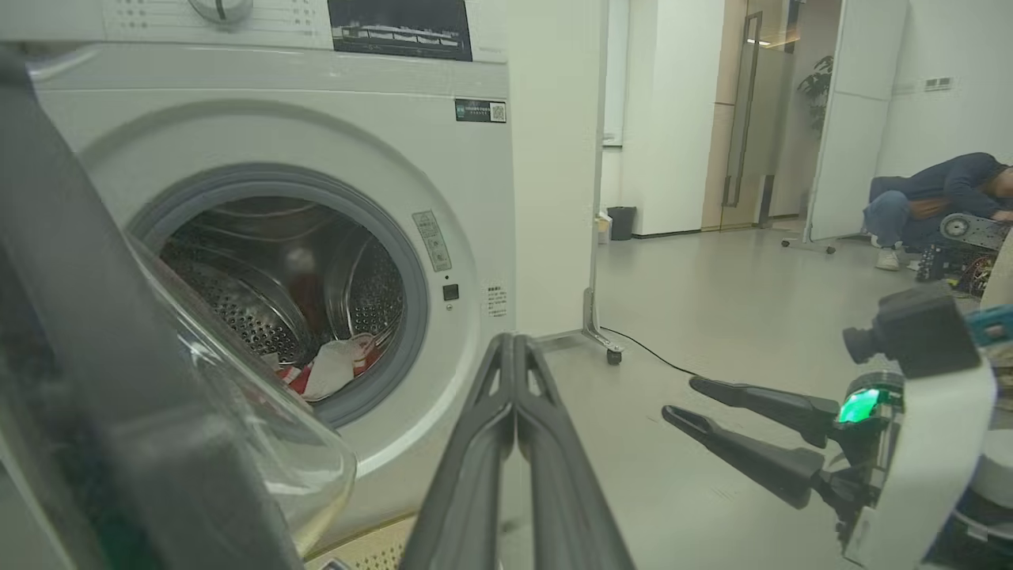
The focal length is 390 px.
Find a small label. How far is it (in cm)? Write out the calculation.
Location: (476, 112)
Opposite edges: (455, 110), (506, 112)
Size in pixels = sqrt((506 - 455)^2 + (112 - 110)^2) = 51 px
True size ≈ 6.2 cm
Distance = focal length * true size / size in pixels = 390 * 6.2 / 51 = 47.4 cm
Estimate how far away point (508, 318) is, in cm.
54.2
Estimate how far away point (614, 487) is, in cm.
79.0
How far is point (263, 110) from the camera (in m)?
0.37
